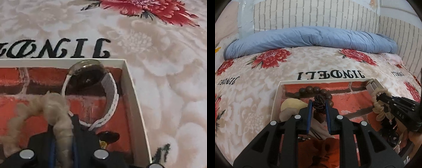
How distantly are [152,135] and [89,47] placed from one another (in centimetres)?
15.9

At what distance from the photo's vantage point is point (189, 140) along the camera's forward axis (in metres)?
0.168

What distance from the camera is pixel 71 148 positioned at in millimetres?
98

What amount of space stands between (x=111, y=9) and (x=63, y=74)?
0.765 ft

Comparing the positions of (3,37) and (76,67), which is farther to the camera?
(3,37)

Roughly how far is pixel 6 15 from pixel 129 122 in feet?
1.187

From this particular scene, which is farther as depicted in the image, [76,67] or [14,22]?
[14,22]

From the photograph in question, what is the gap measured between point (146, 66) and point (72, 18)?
177 millimetres

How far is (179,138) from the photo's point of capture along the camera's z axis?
0.171 meters

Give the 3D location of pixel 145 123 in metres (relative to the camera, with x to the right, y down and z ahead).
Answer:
(0.046, 0.042, 0.186)

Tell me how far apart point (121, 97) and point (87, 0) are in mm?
320

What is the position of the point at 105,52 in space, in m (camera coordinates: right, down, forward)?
(0.004, -0.046, 0.264)

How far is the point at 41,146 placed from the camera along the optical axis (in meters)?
0.084

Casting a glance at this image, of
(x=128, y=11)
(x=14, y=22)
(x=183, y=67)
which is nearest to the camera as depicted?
(x=183, y=67)

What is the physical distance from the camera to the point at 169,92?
213 mm

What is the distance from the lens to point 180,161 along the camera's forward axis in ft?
0.504

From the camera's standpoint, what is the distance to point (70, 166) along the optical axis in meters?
0.093

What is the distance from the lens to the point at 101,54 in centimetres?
26.1

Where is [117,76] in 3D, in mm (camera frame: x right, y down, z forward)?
(16, -9, 213)

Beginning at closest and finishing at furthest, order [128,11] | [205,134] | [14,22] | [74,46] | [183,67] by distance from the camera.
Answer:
[205,134], [183,67], [74,46], [14,22], [128,11]

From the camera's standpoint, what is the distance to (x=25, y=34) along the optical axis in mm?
283

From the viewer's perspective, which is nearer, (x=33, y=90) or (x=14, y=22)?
(x=33, y=90)

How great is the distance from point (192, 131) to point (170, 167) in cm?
4.8
